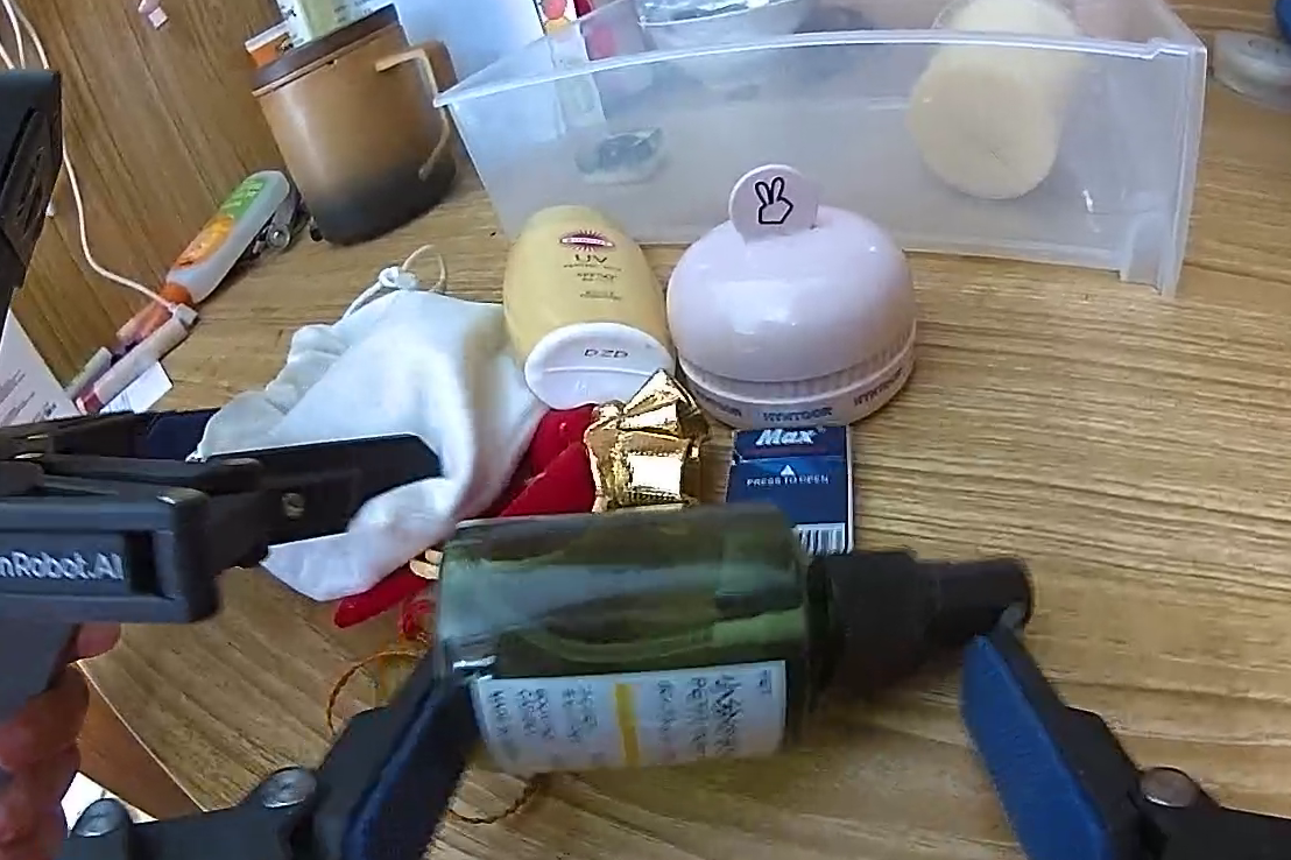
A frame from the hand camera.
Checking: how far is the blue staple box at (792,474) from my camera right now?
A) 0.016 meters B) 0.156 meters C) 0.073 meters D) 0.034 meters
B) 0.156 meters
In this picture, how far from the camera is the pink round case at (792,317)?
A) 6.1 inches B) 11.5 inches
A) 6.1 inches
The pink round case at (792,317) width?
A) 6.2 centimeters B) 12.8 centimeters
A) 6.2 centimeters
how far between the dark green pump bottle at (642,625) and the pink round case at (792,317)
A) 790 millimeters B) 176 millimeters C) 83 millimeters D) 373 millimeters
C) 83 millimeters
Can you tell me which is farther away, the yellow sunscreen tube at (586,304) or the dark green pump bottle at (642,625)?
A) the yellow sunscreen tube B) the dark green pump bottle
A) the yellow sunscreen tube
